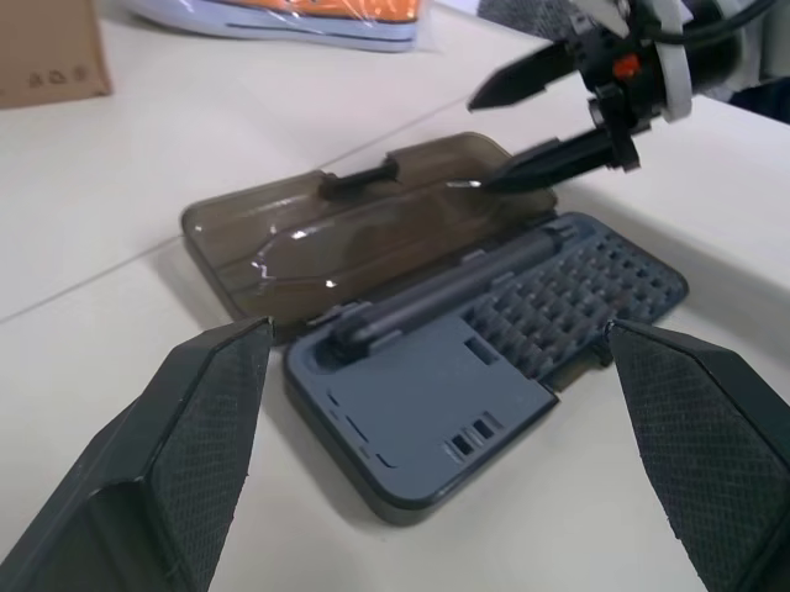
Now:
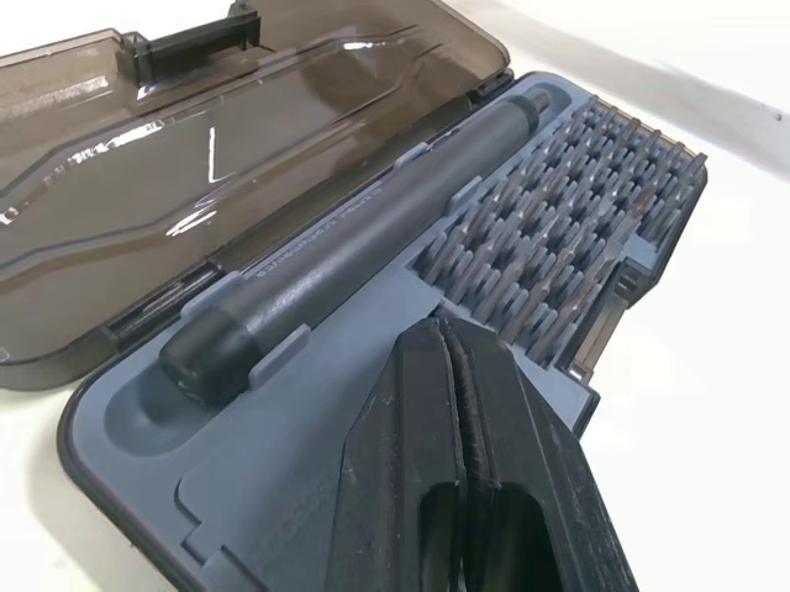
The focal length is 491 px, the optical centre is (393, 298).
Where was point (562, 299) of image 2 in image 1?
moved
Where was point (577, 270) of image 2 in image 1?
moved
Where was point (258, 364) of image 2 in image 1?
moved
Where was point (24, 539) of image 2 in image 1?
out of view
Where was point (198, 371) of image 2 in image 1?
moved
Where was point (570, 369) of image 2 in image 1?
on the gripper
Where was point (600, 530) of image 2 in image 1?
on the gripper
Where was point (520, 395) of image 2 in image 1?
on the gripper
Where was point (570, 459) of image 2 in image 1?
on the gripper
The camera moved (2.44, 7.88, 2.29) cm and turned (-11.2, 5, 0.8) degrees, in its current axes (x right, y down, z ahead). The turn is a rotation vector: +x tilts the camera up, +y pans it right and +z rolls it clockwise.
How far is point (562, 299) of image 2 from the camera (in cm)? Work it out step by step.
In image 1: it moved, so can't triangulate
Depth by eye: about 12.2 cm
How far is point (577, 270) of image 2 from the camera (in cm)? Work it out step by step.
In image 1: it moved, so can't triangulate
Depth by eye: about 13.0 cm
